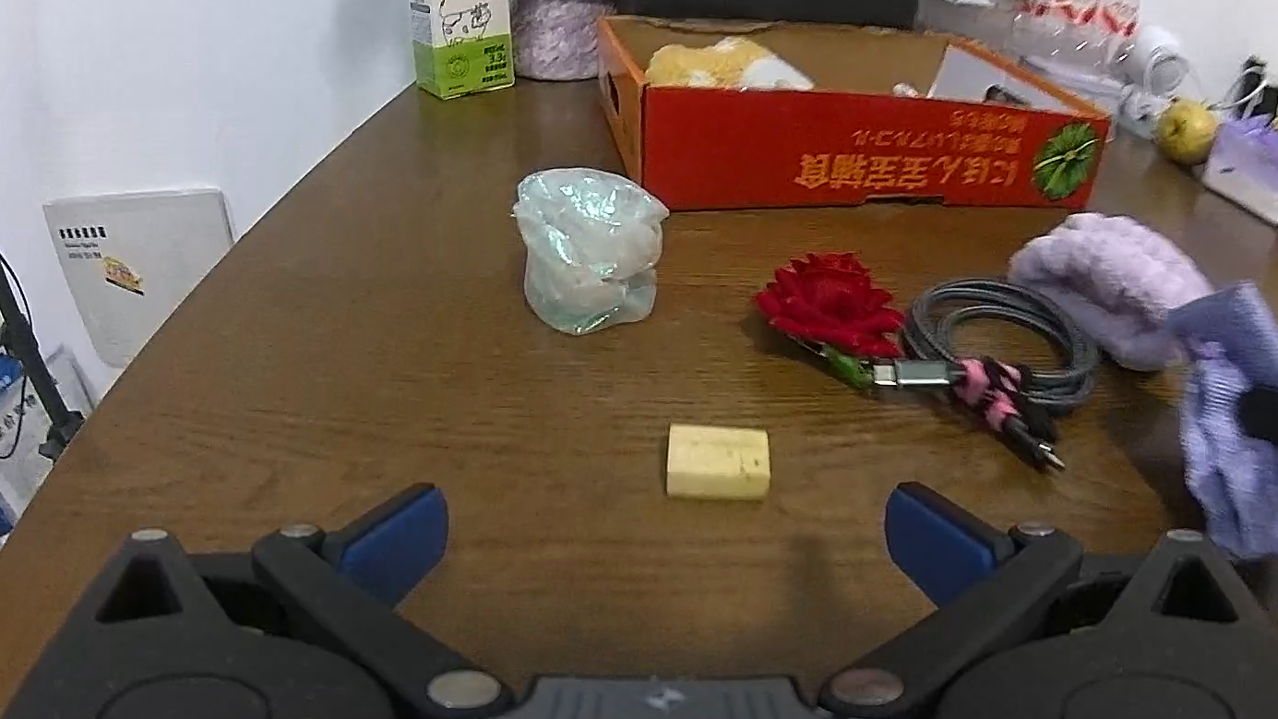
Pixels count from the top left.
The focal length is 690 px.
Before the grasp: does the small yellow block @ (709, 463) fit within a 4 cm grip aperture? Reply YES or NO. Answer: YES
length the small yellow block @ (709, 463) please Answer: Approx. 3.1 cm
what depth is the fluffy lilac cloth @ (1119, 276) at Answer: Approx. 24.1 cm
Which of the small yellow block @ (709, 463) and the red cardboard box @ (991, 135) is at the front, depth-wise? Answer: The small yellow block
